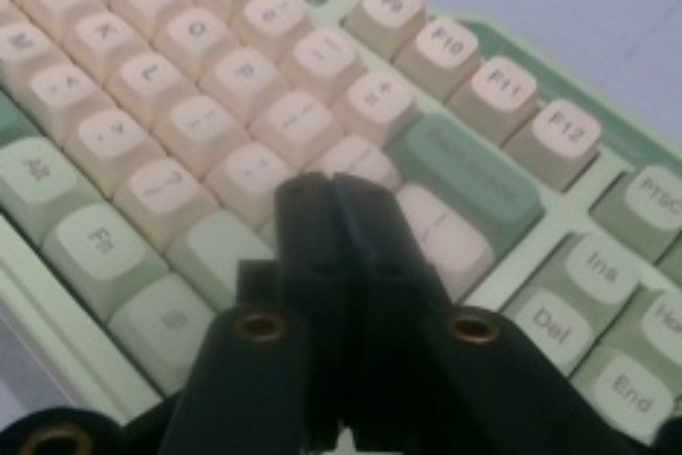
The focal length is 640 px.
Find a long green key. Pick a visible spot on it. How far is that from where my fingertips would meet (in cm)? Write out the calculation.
Where the fingertips would meet: at (325, 247), depth: about 11.2 cm
Long green key: at (467, 170), depth: about 14.9 cm
Ahead = object depth - fingertip depth = 14.9 - 11.2 = 3.7 cm
Right of the fingertips: about 3.6 cm
Down from the fingertips: about -1.6 cm
Total distance = sqrt(ahead^2 + right^2 + down^2) = sqrt(3.7^2 + 3.6^2 + (-1.6)^2) = 5.4 cm
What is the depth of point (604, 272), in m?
0.14
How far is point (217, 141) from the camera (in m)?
0.15
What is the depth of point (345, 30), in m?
0.18
